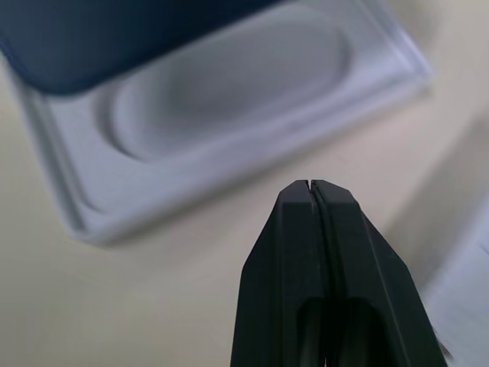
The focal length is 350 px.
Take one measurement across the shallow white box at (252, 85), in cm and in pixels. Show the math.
Physical size ≈ 20.3 cm
Endpoints: (43, 166), (401, 29)
Size in the image = √((401 − 43)² + (166 − 29)²) = 383 px
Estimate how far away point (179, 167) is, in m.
0.163
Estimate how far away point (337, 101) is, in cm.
18.5
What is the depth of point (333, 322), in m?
0.061
